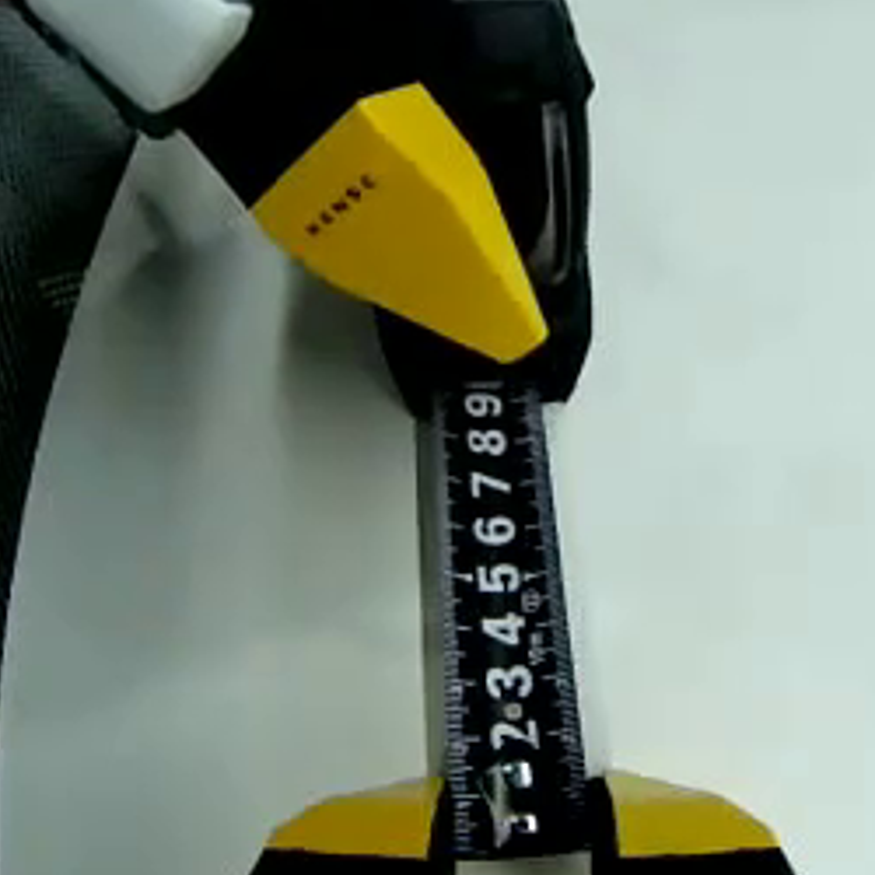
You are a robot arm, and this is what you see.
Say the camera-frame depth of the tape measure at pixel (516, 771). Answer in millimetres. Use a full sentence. From the lens, the tape measure at pixel (516, 771) is about 115 mm away.
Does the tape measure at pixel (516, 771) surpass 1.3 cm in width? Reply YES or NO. YES
